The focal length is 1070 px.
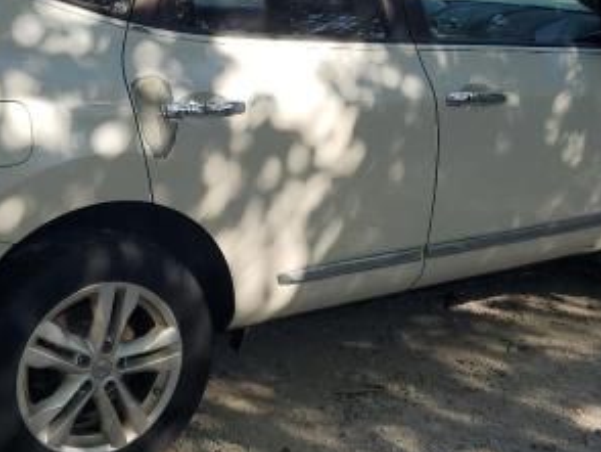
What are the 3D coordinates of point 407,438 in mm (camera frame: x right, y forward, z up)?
(352, 3590, -700)

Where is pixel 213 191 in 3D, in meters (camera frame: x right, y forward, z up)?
(-0.26, 3.18, 0.10)

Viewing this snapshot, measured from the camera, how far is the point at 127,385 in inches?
127

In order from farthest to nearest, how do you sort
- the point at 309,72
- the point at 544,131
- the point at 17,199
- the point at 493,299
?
the point at 493,299
the point at 544,131
the point at 309,72
the point at 17,199

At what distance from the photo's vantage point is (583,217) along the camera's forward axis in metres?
4.23

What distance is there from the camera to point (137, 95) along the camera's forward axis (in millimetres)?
3012

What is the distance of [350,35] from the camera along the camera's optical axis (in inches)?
138

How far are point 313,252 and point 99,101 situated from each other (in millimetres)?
914

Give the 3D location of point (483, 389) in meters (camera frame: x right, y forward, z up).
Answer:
(0.66, 3.96, -0.59)

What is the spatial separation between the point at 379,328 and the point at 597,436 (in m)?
1.10

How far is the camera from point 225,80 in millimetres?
3168

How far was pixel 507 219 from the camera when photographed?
3.97 metres

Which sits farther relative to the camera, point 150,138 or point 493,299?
point 493,299

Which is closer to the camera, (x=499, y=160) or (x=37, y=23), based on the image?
(x=37, y=23)

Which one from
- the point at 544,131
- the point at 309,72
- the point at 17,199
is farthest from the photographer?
the point at 544,131

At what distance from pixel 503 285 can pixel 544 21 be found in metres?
1.39

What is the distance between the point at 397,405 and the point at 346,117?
108cm

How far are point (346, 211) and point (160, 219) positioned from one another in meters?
0.66

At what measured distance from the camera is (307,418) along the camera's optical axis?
3714mm

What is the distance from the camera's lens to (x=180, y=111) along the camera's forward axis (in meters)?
3.06

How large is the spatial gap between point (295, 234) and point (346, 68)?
1.84 feet

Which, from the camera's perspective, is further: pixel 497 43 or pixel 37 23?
pixel 497 43

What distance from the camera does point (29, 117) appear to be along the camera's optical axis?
282cm
